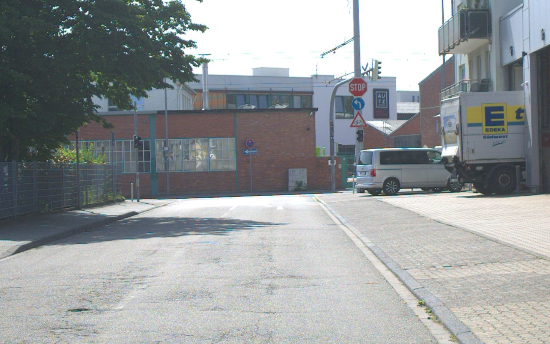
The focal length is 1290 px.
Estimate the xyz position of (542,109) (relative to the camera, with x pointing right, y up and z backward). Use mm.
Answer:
(9051, 2110, -43479)

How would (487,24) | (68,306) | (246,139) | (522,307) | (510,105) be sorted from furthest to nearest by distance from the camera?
(246,139)
(487,24)
(510,105)
(68,306)
(522,307)

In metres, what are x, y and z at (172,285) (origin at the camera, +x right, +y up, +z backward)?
(-1.30, -1.43, -16.32)

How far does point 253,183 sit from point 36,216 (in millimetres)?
43719

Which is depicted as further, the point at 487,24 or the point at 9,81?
the point at 487,24

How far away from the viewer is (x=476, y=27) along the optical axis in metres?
49.9

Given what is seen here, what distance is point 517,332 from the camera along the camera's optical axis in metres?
11.3

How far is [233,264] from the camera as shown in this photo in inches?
765

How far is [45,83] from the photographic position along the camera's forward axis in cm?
3733

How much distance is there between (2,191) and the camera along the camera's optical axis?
101ft

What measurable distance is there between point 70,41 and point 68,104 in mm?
1856

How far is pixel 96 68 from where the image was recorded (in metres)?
38.1

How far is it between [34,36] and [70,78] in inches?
69.4

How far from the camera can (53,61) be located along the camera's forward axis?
34.9 m

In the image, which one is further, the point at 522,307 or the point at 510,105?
the point at 510,105

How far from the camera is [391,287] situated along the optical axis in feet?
52.7

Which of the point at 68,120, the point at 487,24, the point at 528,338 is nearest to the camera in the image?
the point at 528,338

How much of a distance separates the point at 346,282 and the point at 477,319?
4380mm

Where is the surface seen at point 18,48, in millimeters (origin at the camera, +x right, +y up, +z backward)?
(-7013, 3358, -35367)

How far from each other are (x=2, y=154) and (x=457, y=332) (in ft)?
87.8

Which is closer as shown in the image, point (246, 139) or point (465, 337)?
point (465, 337)

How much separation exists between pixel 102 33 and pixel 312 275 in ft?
59.9

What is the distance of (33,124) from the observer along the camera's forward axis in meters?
35.2
